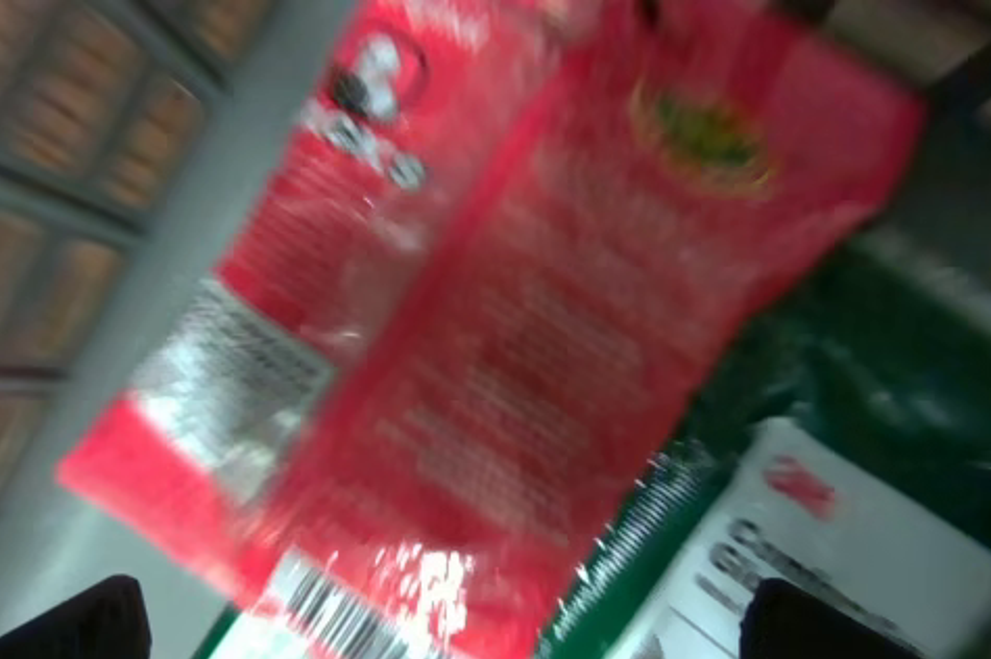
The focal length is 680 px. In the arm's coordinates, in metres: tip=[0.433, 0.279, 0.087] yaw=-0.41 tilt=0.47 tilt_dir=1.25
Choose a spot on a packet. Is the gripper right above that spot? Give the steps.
Packet: at (681, 174)
Going straight down, the gripper lands at: (441, 562)
Gap right in the picture ≈ 0.043 m
Gap up in the picture ≈ 0.072 m
Picture right, in the arm's axes = (cos(yaw), sin(yaw)) = (cos(-0.41), sin(-0.41)) = (0.917, -0.399)
Picture up, in the arm's axes = (-sin(yaw), cos(yaw)) = (0.399, 0.917)
Move = gap right * picture right + gap up * picture up = 0.043 * (0.917, -0.399) + 0.072 * (0.399, 0.917) = (0.068, 0.049) m
New position = tip + move = (0.433, 0.279) + (0.068, 0.049) = (0.501, 0.328) m
Length of the move = sqrt(0.068^2 + 0.049^2) = 0.084 m
Lined up (within 0.02 m)? 0.084 >= 0.02, so no
